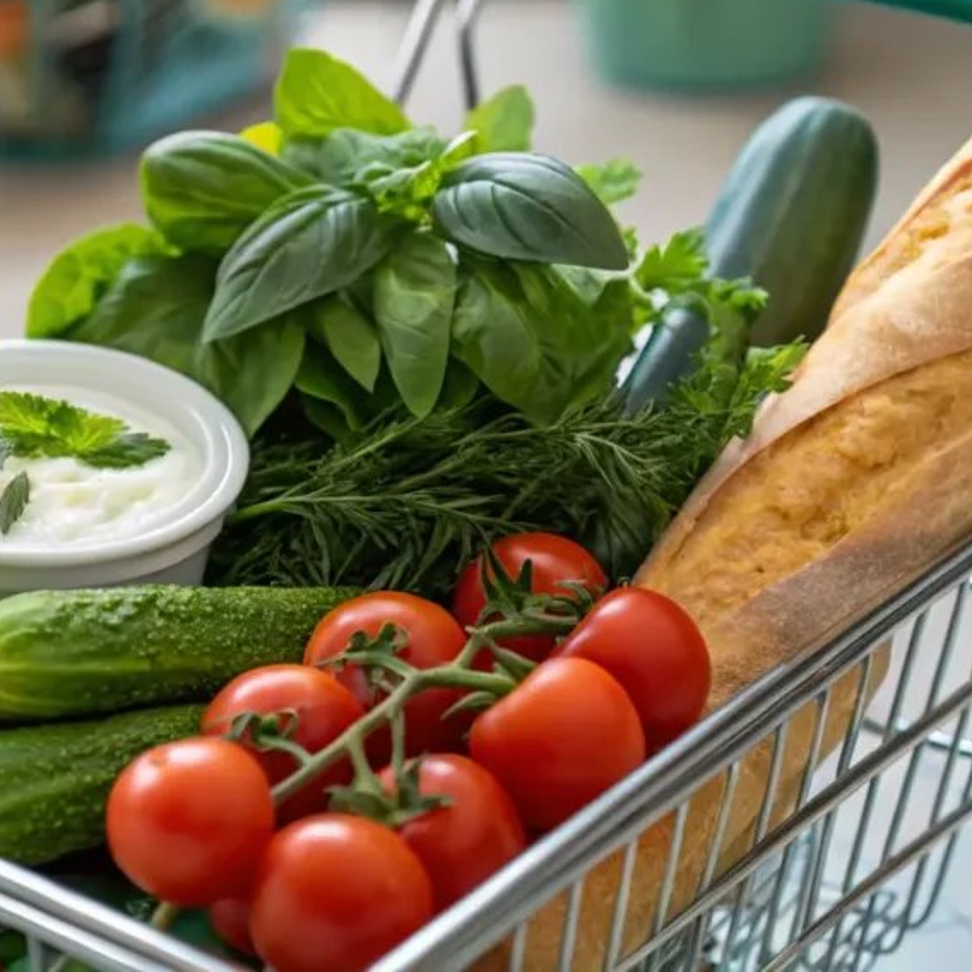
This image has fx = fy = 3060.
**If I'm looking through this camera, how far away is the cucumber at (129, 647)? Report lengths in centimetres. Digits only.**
66.3

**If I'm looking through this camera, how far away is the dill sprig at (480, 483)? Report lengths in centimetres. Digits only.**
75.5

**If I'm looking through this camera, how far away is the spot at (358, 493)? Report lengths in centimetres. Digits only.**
74.1

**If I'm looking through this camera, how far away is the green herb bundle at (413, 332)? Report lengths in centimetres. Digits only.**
73.3

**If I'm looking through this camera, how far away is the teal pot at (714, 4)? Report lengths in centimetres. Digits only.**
177.5

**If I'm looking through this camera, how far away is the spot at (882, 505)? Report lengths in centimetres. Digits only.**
70.7

